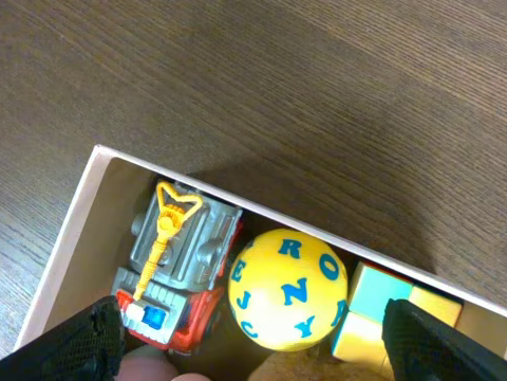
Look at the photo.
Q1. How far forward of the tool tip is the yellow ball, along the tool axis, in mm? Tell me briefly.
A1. The along-axis distance from the fingertips to the yellow ball works out to 59 millimeters.

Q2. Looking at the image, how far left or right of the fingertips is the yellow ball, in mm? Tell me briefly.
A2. The side-to-side move that centers the gripper on the yellow ball is 14 millimeters right.

